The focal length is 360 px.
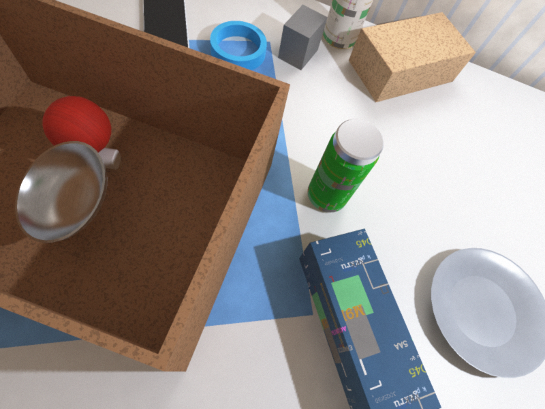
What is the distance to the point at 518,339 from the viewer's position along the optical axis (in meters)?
0.467

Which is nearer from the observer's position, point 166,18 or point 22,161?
point 22,161

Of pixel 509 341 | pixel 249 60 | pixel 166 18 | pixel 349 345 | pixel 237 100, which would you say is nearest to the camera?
pixel 349 345

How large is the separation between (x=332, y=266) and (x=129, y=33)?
0.346 meters

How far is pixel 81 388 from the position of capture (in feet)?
1.276

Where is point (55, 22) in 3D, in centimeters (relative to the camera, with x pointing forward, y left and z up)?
(41.5, 25.3, 21.2)

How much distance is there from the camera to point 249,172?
0.335 meters

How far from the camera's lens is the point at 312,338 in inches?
17.39

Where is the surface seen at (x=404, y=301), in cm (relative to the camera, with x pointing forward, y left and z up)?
(47.6, -17.7, -13.0)

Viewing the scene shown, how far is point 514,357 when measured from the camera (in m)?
0.451

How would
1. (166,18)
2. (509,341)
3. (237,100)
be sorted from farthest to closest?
(166,18), (509,341), (237,100)

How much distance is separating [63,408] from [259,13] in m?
0.687

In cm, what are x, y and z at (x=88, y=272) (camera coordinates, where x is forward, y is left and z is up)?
(43.8, 22.7, -8.4)

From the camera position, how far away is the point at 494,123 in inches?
25.08

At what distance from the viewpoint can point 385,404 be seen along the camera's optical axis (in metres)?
0.358

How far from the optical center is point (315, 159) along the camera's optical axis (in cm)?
55.6

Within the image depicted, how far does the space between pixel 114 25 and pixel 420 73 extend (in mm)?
469

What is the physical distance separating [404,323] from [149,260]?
315mm

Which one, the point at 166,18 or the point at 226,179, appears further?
the point at 166,18

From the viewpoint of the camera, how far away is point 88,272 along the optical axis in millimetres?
439

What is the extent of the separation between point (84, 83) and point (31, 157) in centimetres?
12.6

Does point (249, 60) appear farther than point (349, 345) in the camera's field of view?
Yes

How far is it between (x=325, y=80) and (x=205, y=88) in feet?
0.920
